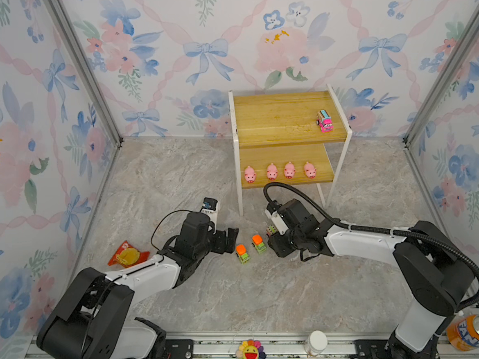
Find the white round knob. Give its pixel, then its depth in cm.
(317, 342), 70.8 cm
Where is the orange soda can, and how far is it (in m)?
(473, 331), 0.694 m
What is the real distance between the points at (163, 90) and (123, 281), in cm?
76.4
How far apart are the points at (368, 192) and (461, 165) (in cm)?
29.0
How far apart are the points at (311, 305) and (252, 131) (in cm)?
50.0
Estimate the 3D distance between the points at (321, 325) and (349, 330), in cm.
7.0
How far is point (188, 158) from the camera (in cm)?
116.8
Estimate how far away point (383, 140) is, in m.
1.225
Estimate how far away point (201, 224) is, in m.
0.703
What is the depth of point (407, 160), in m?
1.183
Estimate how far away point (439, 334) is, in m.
0.592
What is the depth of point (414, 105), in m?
1.133
